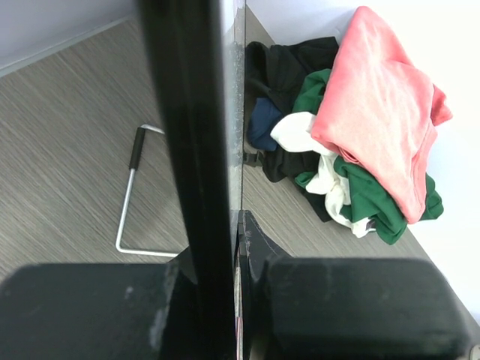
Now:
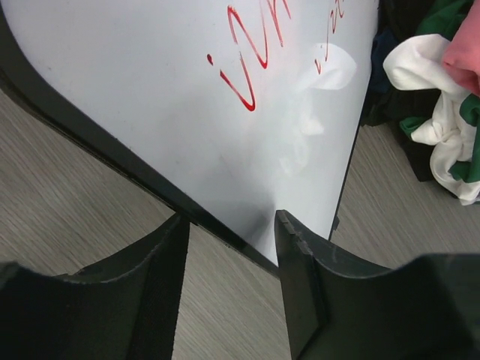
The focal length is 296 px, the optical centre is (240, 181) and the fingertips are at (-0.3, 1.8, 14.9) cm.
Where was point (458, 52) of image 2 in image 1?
[320, 129]
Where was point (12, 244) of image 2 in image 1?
out of view
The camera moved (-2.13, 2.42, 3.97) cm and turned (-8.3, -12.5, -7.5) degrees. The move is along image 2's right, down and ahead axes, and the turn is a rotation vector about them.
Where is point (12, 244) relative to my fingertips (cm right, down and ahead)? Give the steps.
Same point in image 1: out of view, so can't triangulate
Estimated depth: about 23.7 cm
Right of the camera: about -18.6 cm
Down from the camera: about 5.2 cm
Offset = (right, down, depth) - fingertips = (-18.6, 5.2, 23.7) - (-0.3, 1.8, 14.9) = (-18.3, 3.4, 8.8) cm
Between the fingers? no
